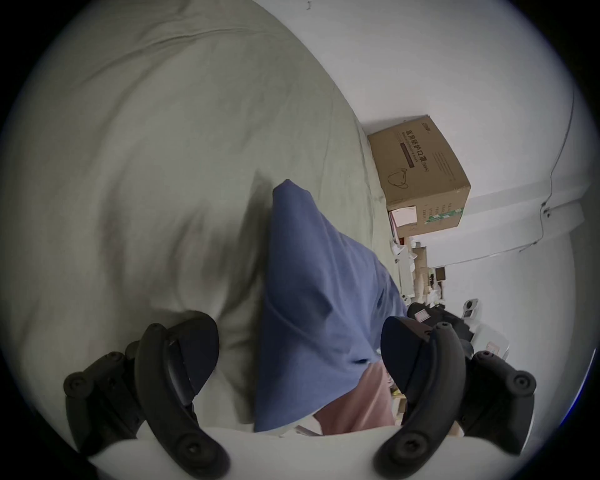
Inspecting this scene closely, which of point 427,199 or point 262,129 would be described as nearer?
point 262,129

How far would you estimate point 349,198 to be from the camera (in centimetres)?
29.0

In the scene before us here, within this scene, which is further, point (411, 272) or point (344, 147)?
point (411, 272)

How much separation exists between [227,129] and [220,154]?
0.080 feet

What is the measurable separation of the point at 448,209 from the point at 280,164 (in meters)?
1.09

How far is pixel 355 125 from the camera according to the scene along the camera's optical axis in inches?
26.73

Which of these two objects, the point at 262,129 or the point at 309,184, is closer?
the point at 262,129

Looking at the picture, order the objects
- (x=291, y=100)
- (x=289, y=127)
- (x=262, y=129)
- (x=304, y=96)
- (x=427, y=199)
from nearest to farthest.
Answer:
1. (x=262, y=129)
2. (x=289, y=127)
3. (x=291, y=100)
4. (x=304, y=96)
5. (x=427, y=199)

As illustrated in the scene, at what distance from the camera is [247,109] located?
120 millimetres

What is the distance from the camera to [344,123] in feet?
1.47

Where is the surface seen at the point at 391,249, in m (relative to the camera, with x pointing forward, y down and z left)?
(0.691, 0.036, -0.387)

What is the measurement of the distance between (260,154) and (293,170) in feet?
0.14

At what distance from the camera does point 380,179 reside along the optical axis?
0.91m

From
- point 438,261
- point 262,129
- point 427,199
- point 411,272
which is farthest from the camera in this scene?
point 438,261

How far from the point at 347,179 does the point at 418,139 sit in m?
0.96

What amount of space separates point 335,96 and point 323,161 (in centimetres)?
49.8

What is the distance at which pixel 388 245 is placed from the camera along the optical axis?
624 mm

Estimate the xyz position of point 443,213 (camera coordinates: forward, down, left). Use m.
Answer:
(0.830, -0.164, -0.851)

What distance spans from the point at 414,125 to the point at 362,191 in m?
0.99

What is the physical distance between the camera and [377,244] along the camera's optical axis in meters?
0.41

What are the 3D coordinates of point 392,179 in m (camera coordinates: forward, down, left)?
(0.868, -0.339, -0.509)

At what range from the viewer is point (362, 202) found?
357 millimetres

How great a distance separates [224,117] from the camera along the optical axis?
3.94 inches
